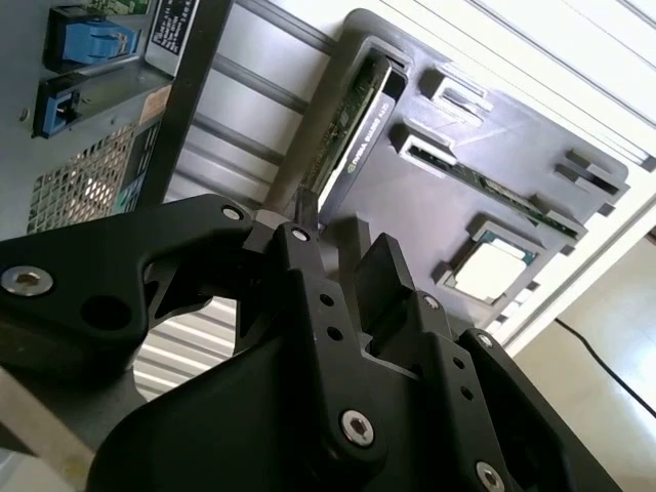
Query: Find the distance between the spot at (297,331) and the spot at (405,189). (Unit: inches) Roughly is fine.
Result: 9 in
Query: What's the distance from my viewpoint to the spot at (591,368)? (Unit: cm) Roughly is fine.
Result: 161 cm
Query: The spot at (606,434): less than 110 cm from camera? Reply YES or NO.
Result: NO
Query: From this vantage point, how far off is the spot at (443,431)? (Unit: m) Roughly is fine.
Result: 0.07 m
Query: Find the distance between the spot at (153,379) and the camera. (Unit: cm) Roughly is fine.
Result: 39 cm
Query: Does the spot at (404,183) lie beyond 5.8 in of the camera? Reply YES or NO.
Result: YES
